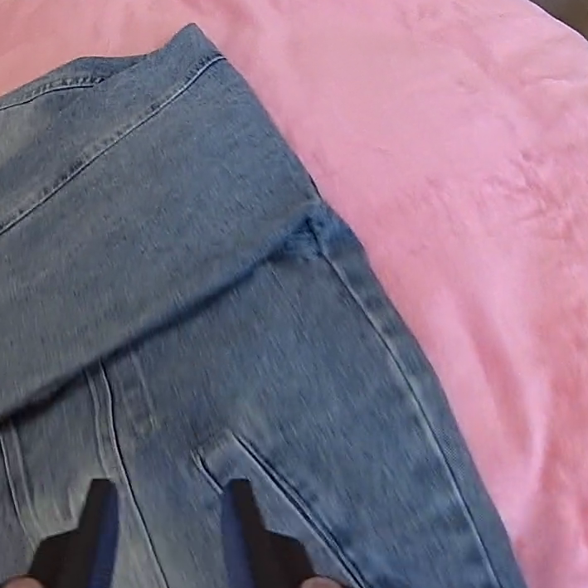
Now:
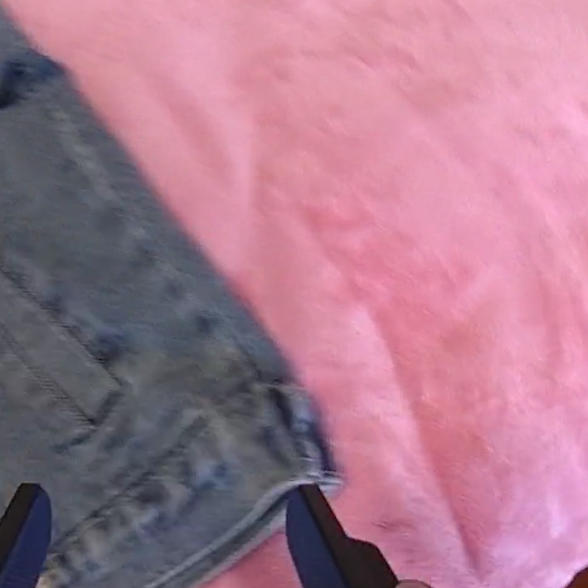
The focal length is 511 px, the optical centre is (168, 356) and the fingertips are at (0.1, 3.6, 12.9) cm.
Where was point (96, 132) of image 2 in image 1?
[415, 356]
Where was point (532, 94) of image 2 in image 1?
out of view
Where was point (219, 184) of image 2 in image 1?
[517, 451]
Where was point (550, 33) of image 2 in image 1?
out of view
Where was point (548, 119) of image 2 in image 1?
out of view
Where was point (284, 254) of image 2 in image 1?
[555, 532]
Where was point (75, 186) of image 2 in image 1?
[386, 414]
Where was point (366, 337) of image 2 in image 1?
out of view
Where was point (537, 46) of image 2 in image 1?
out of view
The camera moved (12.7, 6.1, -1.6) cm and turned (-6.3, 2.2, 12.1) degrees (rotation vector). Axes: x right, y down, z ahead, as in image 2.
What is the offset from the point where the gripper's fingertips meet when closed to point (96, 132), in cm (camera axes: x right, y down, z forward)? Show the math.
Same point in image 1: (415, 356)
Lens distortion: too large to triangulate
Depth by eye: about 22.6 cm
Right of the camera: about -3.5 cm
Down from the camera: about -10.7 cm
Offset = (right, down, depth) - fingertips = (-3.5, -10.7, 22.6) - (0.1, 3.6, 12.9) = (-3.6, -14.3, 9.7) cm
Between the fingers? no
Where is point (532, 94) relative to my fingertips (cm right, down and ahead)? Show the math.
Same point in image 1: out of view, so can't triangulate
Depth by eye: about 14.9 cm
Right of the camera: about 14.9 cm
Down from the camera: about -10.8 cm
Offset = (right, down, depth) - fingertips = (14.9, -10.8, 14.9) - (0.1, 3.6, 12.9) = (14.8, -14.4, 2.0) cm
Between the fingers? no
